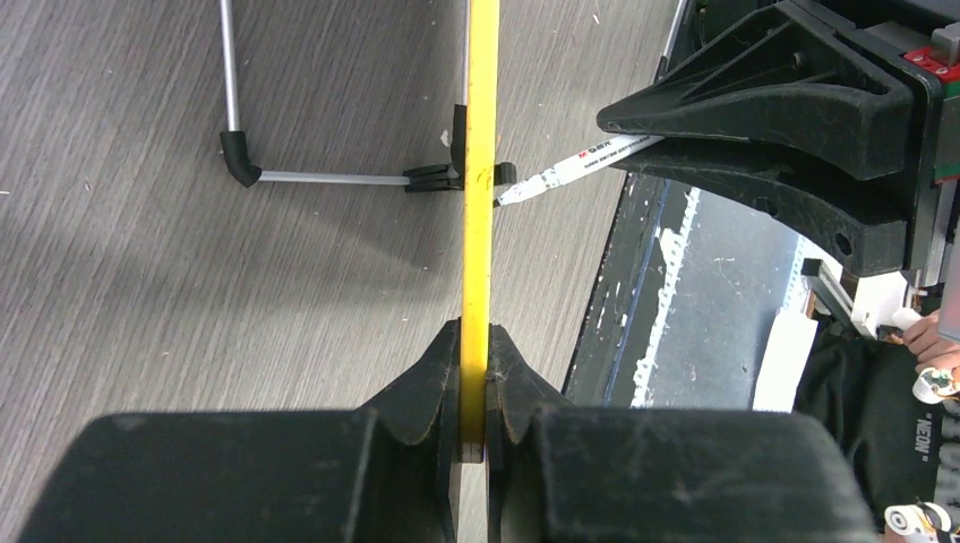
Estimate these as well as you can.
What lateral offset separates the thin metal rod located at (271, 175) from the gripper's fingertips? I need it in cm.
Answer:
10.2 centimeters to the left
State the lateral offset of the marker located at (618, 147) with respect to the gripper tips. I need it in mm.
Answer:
63 millimeters to the right
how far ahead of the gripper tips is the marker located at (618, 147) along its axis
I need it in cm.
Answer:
9.6 centimeters
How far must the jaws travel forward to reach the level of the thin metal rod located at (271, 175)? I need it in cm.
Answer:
11.2 centimeters
